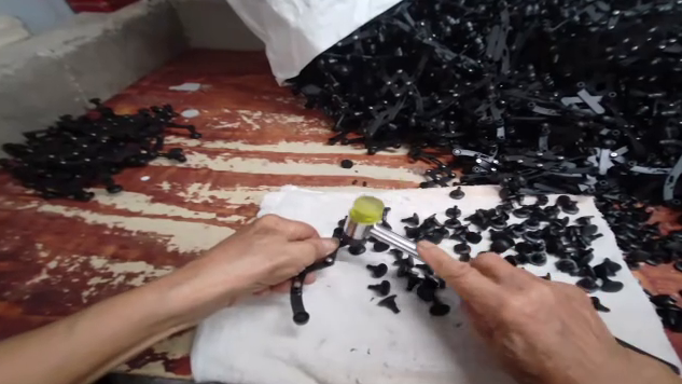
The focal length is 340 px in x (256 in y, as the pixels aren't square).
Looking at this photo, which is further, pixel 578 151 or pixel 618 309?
pixel 578 151

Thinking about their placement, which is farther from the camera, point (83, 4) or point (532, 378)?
point (83, 4)

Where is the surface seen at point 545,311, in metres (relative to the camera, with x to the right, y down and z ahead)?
(0.110, 0.085, 0.164)

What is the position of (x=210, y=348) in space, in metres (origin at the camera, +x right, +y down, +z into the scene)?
(-0.095, 0.152, 0.245)

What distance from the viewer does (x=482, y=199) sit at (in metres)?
0.343

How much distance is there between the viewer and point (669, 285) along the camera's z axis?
0.868 feet

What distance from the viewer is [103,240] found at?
0.367 meters

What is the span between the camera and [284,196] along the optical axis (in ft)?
1.250

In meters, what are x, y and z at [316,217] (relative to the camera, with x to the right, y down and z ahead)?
(-0.024, 0.036, 0.346)

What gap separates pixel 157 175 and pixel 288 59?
0.270m

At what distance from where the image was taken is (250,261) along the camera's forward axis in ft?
0.649

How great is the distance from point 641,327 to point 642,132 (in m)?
0.272

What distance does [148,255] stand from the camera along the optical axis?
345 millimetres

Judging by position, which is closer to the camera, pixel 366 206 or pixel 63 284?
pixel 366 206

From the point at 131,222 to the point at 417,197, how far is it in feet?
1.023

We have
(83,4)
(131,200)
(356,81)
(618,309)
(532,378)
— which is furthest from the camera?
(83,4)

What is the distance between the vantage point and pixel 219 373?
231 mm

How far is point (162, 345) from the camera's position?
267mm

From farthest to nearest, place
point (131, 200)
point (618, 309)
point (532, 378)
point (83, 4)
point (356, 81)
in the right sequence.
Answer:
point (83, 4), point (356, 81), point (131, 200), point (618, 309), point (532, 378)

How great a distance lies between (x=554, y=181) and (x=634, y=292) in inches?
6.47

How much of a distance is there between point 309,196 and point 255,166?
0.116m

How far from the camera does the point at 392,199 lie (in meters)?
0.358

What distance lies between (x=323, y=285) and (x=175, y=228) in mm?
193
